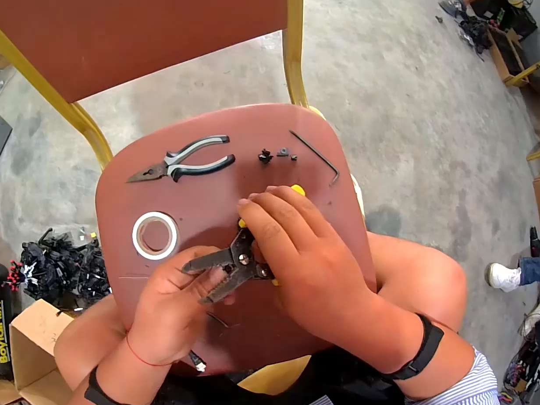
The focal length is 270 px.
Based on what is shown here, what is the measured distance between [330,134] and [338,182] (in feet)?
0.24

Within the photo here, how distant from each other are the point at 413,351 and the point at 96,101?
1156mm

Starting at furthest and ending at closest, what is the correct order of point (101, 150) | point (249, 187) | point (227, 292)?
point (101, 150) > point (249, 187) > point (227, 292)

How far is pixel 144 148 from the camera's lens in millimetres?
357

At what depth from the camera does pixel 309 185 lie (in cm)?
37.1

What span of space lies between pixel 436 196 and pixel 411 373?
81.4 cm

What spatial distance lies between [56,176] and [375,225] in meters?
1.17

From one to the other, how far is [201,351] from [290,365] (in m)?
0.31

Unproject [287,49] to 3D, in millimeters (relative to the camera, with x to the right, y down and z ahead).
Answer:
(34, -240, 377)

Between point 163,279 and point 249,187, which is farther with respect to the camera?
point 249,187

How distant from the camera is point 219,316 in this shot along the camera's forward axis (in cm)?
34.4

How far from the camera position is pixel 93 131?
37.5cm

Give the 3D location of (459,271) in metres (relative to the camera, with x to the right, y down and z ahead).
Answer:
(0.271, 0.099, 0.303)

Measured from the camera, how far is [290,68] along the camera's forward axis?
0.41 m

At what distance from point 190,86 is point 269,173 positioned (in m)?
0.64

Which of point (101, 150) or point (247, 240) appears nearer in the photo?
point (247, 240)

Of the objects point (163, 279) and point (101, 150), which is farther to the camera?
point (101, 150)

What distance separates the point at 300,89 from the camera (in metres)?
0.43

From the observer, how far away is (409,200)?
853 millimetres

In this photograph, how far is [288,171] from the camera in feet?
1.22

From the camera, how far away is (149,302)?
19.6 centimetres

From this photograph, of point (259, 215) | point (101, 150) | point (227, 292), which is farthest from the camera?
point (101, 150)

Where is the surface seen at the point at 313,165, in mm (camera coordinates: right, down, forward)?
(62, -51, 373)
